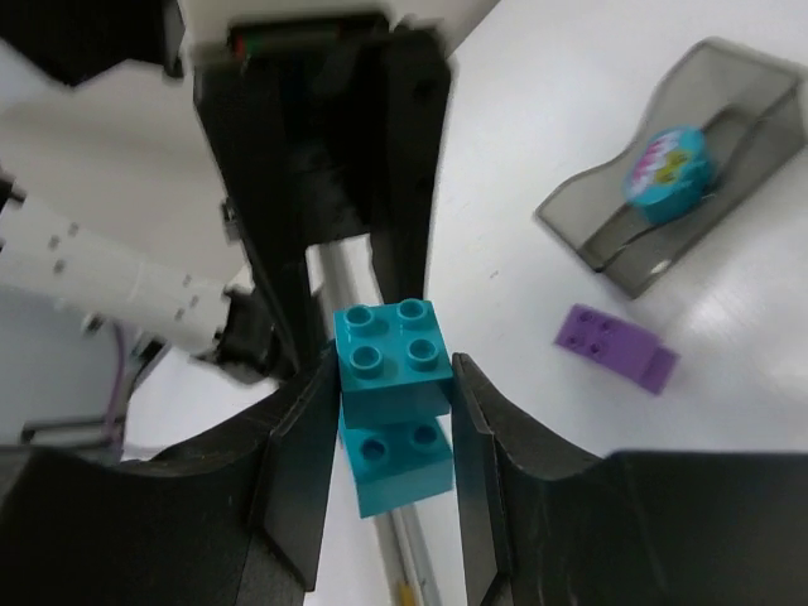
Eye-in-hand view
Question: The cyan lego near [394, 359]: how wide in cm?
Answer: 3.1 centimeters

Question: The purple brick near [629, 350]: how wide in cm?
Answer: 2.9 centimeters

Question: Whats the length of the purple brick near [629, 350]
Give it in cm.
Answer: 7.7 centimeters

Question: Quick one: the purple brick near [629, 350] or the cyan lego near [394, 359], which is farther out from the camera?
Answer: the purple brick

